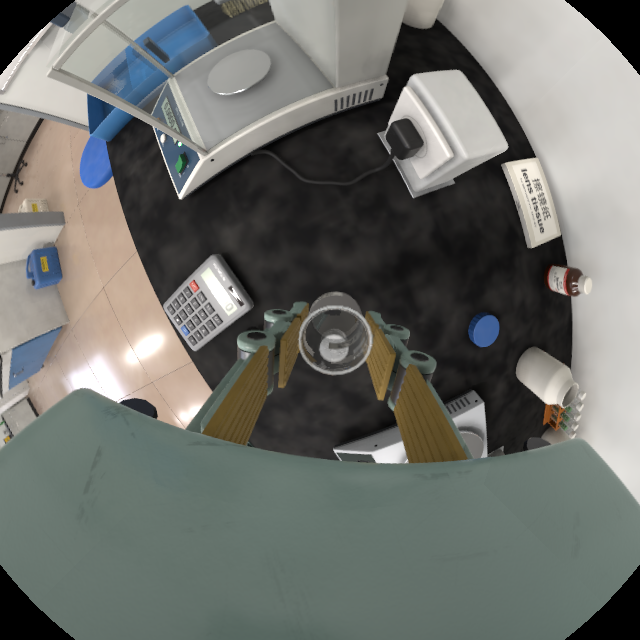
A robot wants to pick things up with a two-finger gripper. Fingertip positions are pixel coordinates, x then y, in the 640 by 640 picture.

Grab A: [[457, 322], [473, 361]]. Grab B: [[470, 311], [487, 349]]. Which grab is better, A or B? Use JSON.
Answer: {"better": "B", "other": "slips"}

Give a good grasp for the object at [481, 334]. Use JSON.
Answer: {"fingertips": [[470, 348], [492, 308]]}

